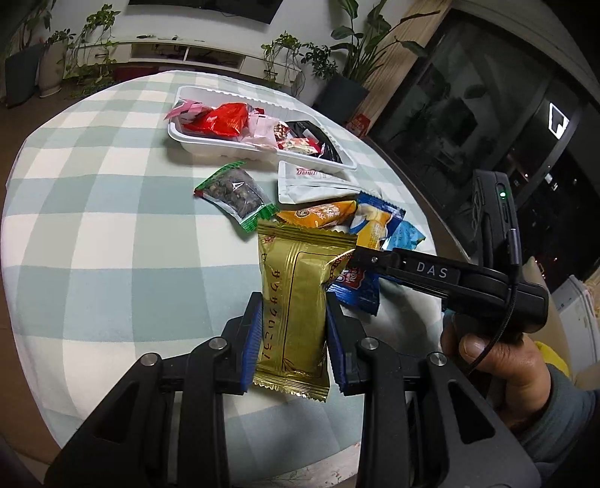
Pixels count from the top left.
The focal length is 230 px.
[INFO] camera-nearest of the spot at (460,249) and the white tray near (180,135): the white tray near (180,135)
[INFO] camera-to-gold packet near (296,300) distance: 10.7cm
[INFO] checked tablecloth (x, y): (93,225)
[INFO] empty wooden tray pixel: no empty wooden tray in this image
[INFO] distance from camera to the spot at (373,73): 203.2cm
